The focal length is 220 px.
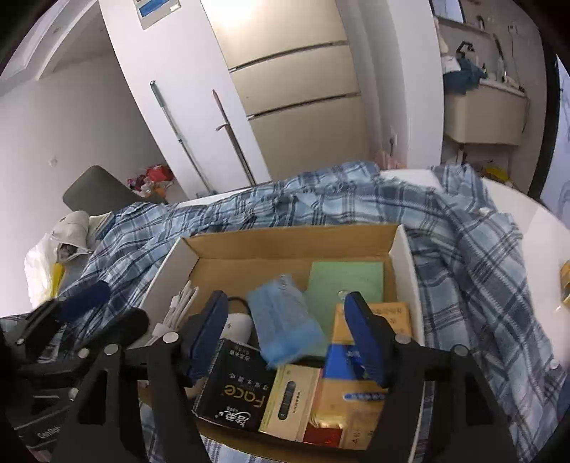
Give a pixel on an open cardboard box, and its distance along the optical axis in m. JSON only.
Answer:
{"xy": [399, 256], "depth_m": 0.166}

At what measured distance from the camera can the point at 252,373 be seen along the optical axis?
0.430 feet

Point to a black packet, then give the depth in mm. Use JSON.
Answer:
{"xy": [235, 388], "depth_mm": 120}

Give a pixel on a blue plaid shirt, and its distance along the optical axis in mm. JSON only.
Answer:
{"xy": [463, 249], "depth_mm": 139}

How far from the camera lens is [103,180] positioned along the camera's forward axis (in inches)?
29.43

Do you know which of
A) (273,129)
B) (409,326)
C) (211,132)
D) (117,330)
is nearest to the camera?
(117,330)

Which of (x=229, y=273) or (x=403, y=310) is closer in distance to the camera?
(x=403, y=310)

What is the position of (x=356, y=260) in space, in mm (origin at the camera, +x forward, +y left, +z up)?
(204, -70, -22)

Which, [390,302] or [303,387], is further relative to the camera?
[390,302]

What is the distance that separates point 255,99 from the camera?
2.688ft

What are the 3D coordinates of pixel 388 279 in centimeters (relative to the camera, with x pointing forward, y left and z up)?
(18.0, -9.5, -3.8)

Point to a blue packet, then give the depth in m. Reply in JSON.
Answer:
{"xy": [285, 321], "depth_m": 0.148}

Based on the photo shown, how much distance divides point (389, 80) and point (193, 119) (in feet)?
4.346

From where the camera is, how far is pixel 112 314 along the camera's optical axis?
0.746 feet

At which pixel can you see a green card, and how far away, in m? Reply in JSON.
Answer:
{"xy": [346, 281], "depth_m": 0.188}

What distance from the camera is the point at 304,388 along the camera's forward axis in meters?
0.118

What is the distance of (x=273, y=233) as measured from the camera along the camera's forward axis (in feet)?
0.690

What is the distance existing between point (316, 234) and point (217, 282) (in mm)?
121

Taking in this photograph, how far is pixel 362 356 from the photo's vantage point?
0.081m

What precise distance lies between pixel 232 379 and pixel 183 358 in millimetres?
79

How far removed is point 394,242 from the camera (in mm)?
181

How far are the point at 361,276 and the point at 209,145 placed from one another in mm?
1618

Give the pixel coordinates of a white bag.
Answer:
(43, 264)
